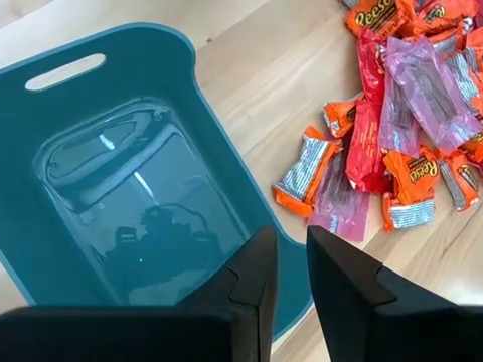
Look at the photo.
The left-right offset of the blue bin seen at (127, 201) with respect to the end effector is 4 inches to the left.
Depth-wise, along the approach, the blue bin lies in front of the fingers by 5 inches.
